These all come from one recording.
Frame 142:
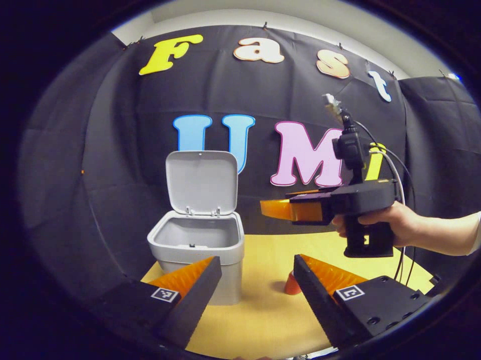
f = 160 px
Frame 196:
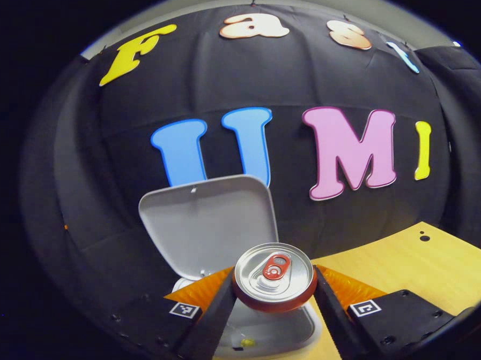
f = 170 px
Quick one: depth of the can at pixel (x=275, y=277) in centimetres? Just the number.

10.3

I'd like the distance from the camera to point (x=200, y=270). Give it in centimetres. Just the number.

27.3

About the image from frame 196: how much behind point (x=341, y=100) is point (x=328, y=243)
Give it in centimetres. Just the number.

15.0

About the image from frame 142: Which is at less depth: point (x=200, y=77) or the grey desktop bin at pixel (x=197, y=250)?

grey desktop bin at pixel (x=197, y=250)

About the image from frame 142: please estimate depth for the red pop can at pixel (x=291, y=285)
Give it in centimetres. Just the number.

37.4

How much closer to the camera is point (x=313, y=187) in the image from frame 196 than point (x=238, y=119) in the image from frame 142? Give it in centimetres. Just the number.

13.2

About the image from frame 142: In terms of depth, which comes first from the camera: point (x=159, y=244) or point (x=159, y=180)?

point (x=159, y=244)

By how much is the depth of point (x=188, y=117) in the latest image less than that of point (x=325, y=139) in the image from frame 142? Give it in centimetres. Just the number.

17.7

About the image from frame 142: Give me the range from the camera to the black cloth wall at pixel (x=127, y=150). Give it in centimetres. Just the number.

62.0

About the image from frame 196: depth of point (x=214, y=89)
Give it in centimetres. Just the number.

41.3

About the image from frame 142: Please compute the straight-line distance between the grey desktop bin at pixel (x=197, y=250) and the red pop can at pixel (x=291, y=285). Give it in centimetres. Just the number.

33.1

